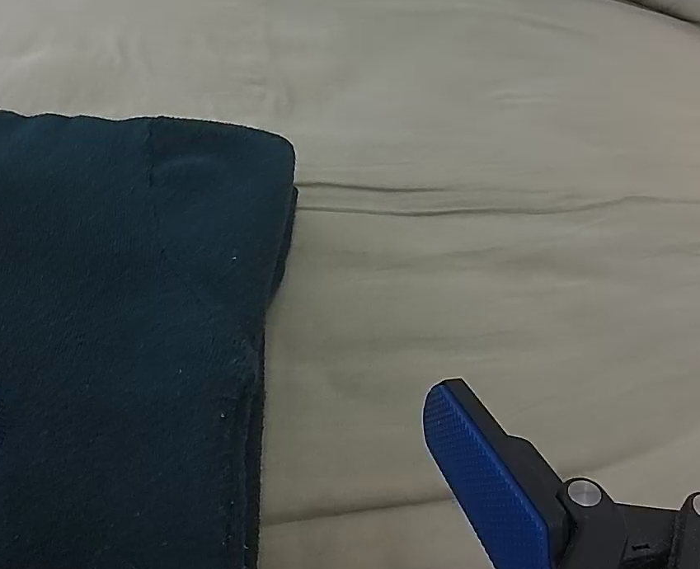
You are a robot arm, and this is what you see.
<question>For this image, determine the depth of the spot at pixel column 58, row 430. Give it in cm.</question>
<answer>13.7 cm</answer>
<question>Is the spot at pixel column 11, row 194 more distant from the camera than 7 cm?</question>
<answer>yes</answer>
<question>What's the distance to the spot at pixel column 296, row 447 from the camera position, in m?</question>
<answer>0.180 m</answer>
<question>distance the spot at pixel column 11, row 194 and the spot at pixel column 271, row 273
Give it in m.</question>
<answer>0.118 m</answer>
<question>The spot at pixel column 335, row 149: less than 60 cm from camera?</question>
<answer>yes</answer>
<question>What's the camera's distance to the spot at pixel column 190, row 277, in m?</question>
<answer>0.182 m</answer>
